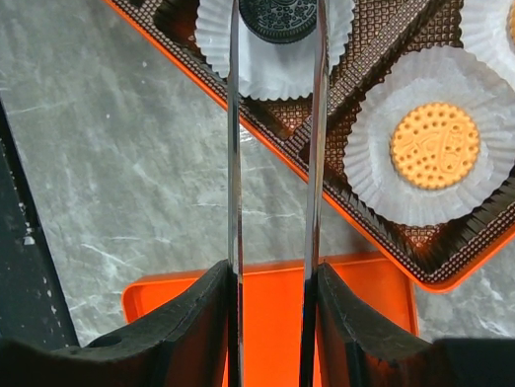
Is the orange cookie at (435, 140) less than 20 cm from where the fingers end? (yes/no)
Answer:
yes
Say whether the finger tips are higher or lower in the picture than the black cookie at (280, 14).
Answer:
lower
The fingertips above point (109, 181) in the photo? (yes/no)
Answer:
no
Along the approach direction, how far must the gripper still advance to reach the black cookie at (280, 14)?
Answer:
12.3 cm
